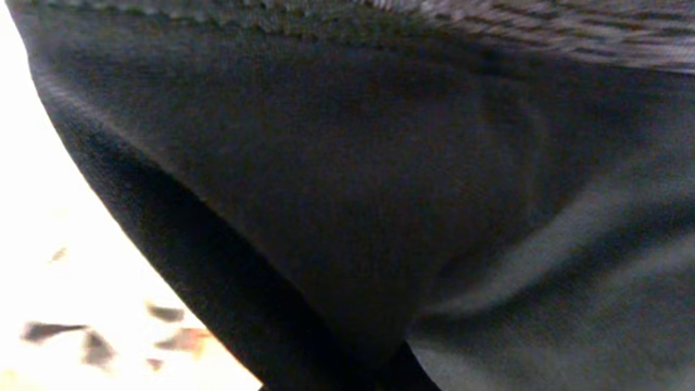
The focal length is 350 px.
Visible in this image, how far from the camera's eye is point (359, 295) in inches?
3.72
